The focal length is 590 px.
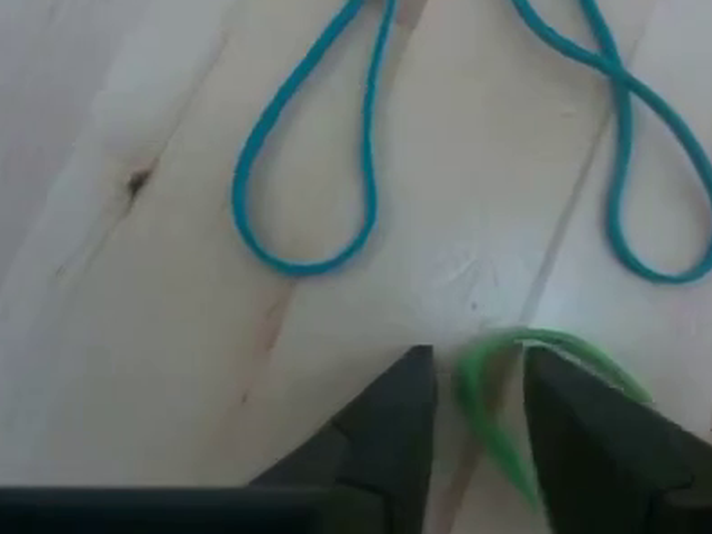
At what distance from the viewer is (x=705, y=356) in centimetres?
10.7

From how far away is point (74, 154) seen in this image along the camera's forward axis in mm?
102

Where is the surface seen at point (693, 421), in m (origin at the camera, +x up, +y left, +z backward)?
(-0.030, -0.065, -0.107)

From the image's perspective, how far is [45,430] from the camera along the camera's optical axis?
0.328ft

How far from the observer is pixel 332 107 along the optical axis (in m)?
0.105

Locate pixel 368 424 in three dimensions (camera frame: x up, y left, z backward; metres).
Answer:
(-0.020, -0.002, -0.074)

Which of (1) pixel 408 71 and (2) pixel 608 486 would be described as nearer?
(2) pixel 608 486

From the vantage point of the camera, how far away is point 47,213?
10.1 centimetres

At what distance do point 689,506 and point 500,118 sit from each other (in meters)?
0.075

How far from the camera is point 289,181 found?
4.08 inches

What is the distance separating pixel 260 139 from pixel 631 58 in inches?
2.84

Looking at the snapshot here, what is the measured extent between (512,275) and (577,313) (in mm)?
15

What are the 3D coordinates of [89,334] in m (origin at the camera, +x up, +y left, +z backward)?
(-0.011, 0.043, -0.101)

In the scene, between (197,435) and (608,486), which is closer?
(608,486)

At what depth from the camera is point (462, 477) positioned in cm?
10.4

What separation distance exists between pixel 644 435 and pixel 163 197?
8.2cm

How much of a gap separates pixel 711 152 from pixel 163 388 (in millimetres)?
111

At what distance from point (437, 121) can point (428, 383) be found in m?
0.047

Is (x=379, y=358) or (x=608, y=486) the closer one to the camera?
(x=608, y=486)

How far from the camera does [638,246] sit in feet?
0.352

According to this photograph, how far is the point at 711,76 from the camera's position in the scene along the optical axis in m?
0.109
